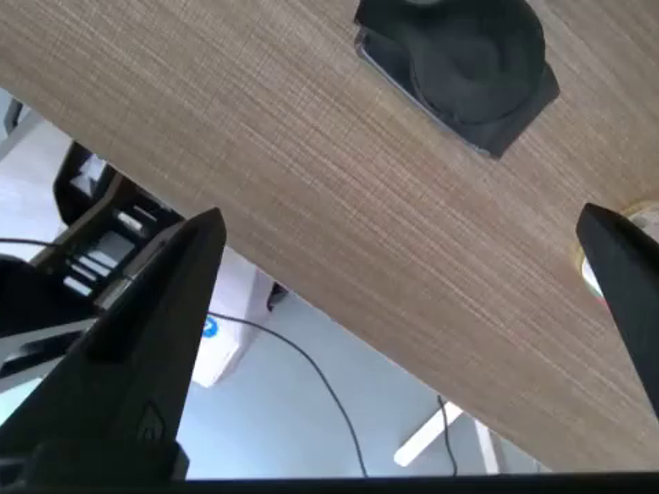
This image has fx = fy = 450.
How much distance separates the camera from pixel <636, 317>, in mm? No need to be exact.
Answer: around 91 mm
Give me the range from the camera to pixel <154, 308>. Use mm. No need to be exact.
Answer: around 88 mm
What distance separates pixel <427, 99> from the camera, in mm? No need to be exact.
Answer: around 226 mm
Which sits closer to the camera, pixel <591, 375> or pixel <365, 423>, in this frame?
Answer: pixel <591, 375>
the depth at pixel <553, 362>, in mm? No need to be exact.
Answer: around 272 mm
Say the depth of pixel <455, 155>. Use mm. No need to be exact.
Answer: around 240 mm
